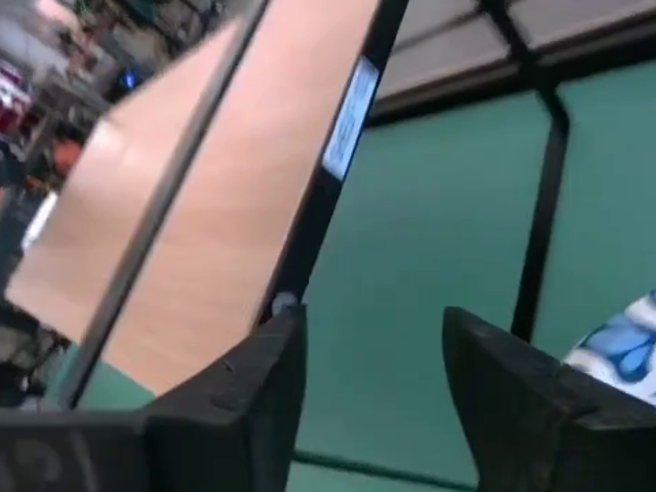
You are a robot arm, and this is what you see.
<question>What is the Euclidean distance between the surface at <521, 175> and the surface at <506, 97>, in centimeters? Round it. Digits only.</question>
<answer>7</answer>
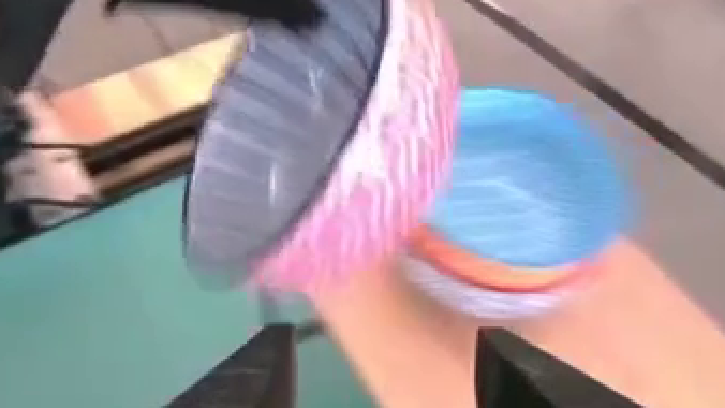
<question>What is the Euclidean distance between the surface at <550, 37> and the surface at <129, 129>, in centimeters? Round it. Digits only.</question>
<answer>184</answer>
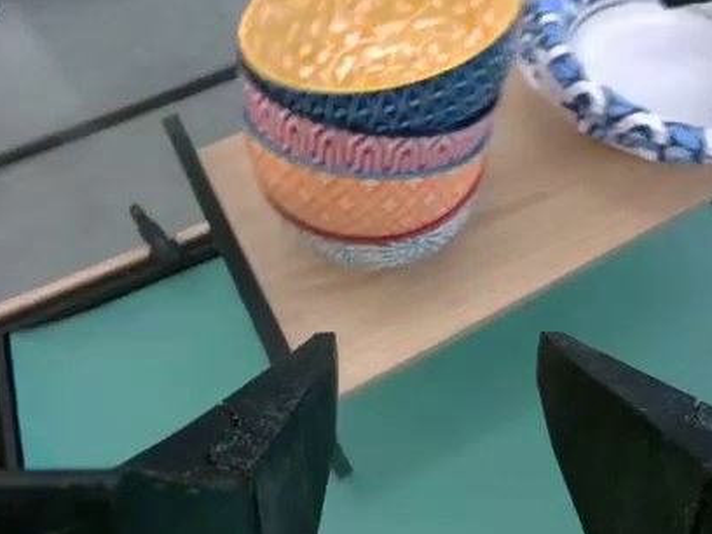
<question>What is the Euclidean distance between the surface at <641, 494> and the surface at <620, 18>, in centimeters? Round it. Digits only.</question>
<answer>37</answer>
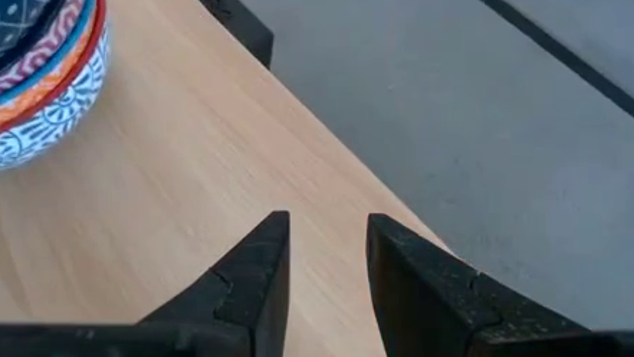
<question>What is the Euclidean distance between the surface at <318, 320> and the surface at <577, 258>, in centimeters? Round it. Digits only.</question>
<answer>127</answer>
